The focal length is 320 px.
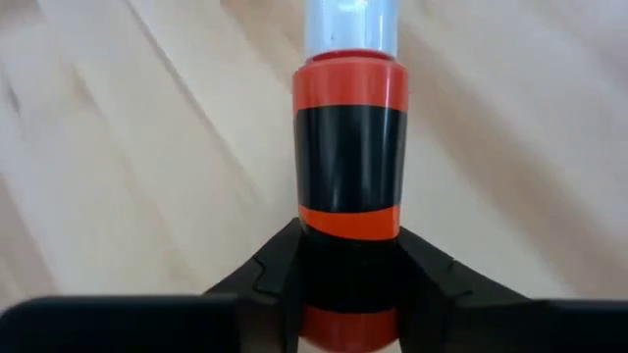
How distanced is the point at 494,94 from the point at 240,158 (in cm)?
13.7

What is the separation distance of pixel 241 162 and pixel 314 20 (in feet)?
0.286

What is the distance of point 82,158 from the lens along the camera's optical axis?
15.5 centimetres

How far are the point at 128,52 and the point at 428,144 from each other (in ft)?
0.554

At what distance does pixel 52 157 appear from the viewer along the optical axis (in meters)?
0.155

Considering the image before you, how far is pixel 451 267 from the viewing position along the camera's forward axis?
71 millimetres

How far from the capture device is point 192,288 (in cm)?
13.7

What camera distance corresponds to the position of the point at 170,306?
0.035 meters

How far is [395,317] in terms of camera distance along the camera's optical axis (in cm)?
8.4

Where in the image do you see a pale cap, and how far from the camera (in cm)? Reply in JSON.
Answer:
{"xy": [351, 26], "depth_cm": 7.9}

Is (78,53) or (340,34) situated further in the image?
(78,53)

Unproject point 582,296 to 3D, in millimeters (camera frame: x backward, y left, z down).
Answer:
(-138, -117, 52)

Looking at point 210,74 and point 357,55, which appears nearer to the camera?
point 357,55

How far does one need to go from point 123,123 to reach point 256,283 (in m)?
0.139

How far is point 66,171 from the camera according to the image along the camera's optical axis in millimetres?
153

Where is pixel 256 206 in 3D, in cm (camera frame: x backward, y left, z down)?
(-14.9, 2.7, 1.3)

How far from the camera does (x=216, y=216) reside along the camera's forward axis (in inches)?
5.79

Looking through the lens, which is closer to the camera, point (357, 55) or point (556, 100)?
point (357, 55)
